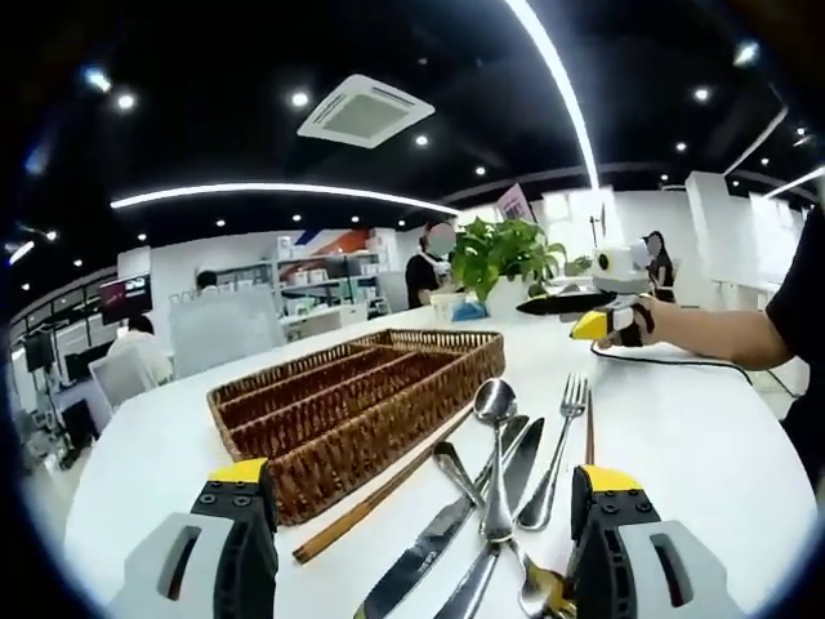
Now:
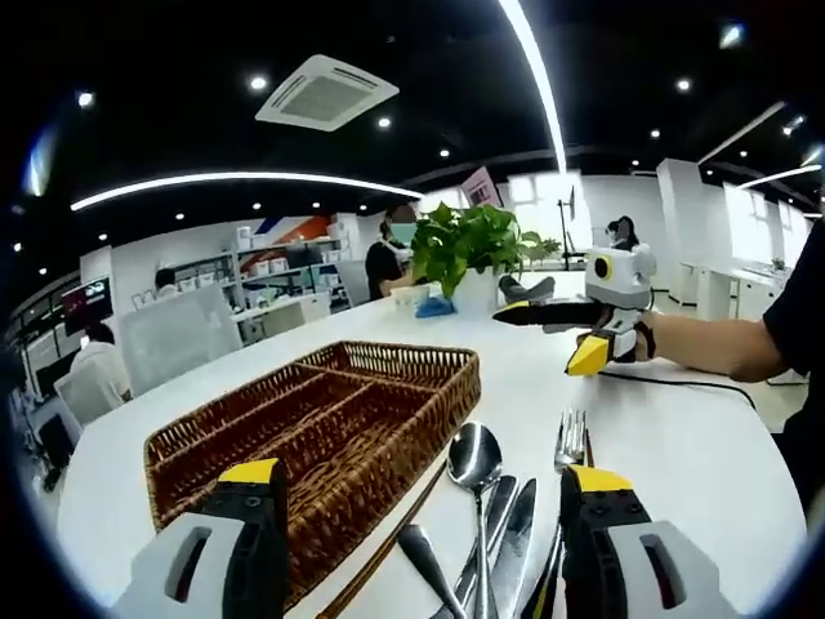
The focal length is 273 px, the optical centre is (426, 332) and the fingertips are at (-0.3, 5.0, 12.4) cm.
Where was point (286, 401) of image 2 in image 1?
[342, 366]
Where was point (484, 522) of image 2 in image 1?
[500, 444]
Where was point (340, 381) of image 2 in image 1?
[388, 353]
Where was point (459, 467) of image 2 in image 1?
[481, 406]
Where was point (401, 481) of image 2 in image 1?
[437, 413]
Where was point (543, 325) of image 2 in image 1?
[559, 315]
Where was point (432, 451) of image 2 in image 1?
[462, 399]
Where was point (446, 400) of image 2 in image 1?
[475, 361]
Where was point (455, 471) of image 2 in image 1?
[478, 409]
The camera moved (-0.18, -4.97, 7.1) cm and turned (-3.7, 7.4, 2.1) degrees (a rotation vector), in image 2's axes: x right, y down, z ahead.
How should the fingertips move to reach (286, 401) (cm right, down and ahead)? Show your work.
In image 1: (342, 366)
Lens distortion: too large to triangulate
Depth by eye ≈ 27.2 cm
Right of the camera ≈ -15.7 cm
Down from the camera ≈ 7.8 cm
Offset = (right, down, depth) - fingertips = (-15.7, 7.8, 27.2) - (-0.3, 5.0, 12.4) = (-15.4, 2.8, 14.8) cm
Between the fingers? no
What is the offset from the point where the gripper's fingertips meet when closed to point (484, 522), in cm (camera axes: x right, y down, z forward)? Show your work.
In image 1: (500, 444)
Lens distortion: too large to triangulate
Depth by eye ≈ 13.9 cm
Right of the camera ≈ 3.6 cm
Down from the camera ≈ 12.0 cm
Offset = (right, down, depth) - fingertips = (3.6, 12.0, 13.9) - (-0.3, 5.0, 12.4) = (3.9, 7.0, 1.5) cm
Between the fingers? no
